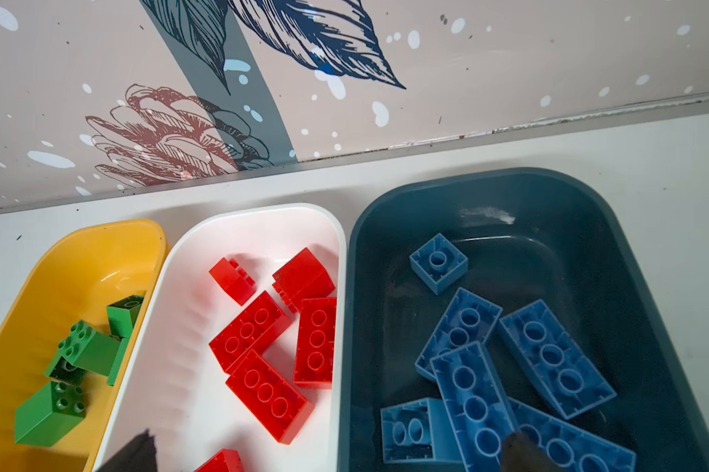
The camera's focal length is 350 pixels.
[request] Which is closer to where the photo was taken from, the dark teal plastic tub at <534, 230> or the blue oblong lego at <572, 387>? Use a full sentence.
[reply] Comparing the dark teal plastic tub at <534, 230> with the blue oblong lego at <572, 387>, the nearer to the camera is the blue oblong lego.
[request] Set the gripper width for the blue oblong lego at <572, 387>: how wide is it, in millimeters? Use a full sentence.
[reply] The blue oblong lego at <572, 387> is roughly 36 mm across.
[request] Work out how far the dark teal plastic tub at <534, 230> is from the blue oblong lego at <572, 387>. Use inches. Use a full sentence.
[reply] Between the dark teal plastic tub at <534, 230> and the blue oblong lego at <572, 387>, the distance is 4.3 in.
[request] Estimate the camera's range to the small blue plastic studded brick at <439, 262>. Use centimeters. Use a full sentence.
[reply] The distance between the lens and the small blue plastic studded brick at <439, 262> is 27.9 cm.
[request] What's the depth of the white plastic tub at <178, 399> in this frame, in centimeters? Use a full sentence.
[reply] Relative to the camera, the white plastic tub at <178, 399> sits at a depth of 28.9 cm.
